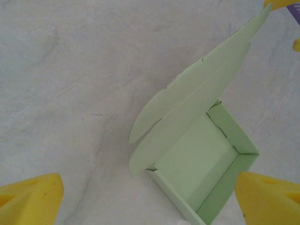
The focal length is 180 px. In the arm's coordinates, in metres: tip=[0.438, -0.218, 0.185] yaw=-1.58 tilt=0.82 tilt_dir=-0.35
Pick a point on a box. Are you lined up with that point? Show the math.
Box: pixel (201, 159)
Spot straight below the gripper: (105, 176)
Error right in the image ≈ 0.150 m
Error up in the image ≈ 0.024 m
Image right, in the arm's axes = (cos(yaw), sin(yaw)) = (cos(-1.58), sin(-1.58)) = (-0.009, -1.000)
Image up, in the arm's axes = (-sin(yaw), cos(yaw)) = (1.000, -0.009)
Move = error right × image right + error up × image up = 0.150 × (-0.009, -1.000) + 0.024 × (1.000, -0.009) = (0.023, -0.150) m
Target = tip + move = (0.438, -0.218) + (0.023, -0.150) = (0.461, -0.368) m
Distance to move = √(0.023² + (-0.150)²) = 0.152 m
Lined up (within 0.02 m)? 0.152 ≥ 0.02, so no
